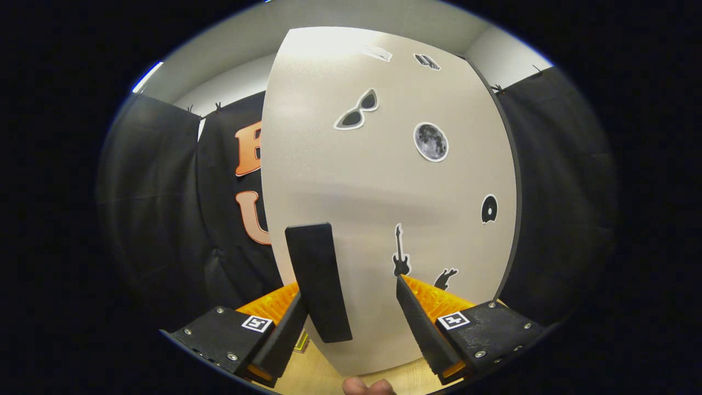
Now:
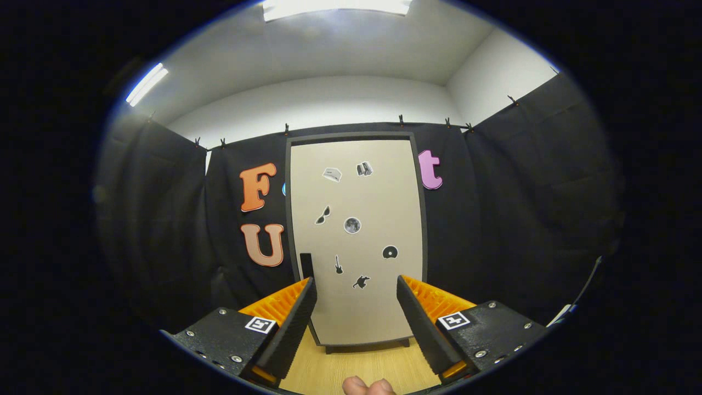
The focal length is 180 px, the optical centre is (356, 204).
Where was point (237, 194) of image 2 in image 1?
[232, 157]
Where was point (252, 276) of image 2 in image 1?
[251, 257]
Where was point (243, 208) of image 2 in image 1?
[238, 172]
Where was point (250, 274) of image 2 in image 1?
[249, 255]
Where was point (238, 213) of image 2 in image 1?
[233, 179]
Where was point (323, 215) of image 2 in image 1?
[351, 112]
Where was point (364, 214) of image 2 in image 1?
[443, 115]
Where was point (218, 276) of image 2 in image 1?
[212, 260]
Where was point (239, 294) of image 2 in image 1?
[238, 281]
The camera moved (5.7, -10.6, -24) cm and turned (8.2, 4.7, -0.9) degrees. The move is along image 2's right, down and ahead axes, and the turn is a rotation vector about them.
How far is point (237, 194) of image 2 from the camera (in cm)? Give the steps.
In image 1: (232, 157)
Lens distortion: too large to triangulate
Depth: about 92.9 cm
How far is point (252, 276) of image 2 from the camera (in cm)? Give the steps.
In image 1: (251, 257)
Lens distortion: too large to triangulate
Depth: about 88.1 cm
